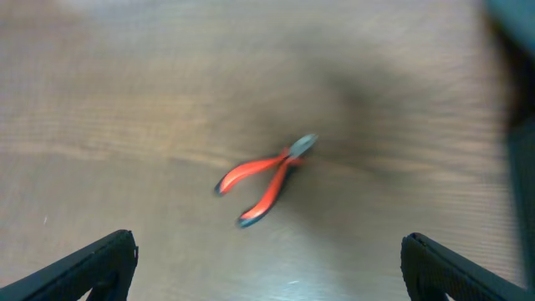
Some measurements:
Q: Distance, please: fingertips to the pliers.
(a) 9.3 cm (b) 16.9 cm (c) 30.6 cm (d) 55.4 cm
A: (b)
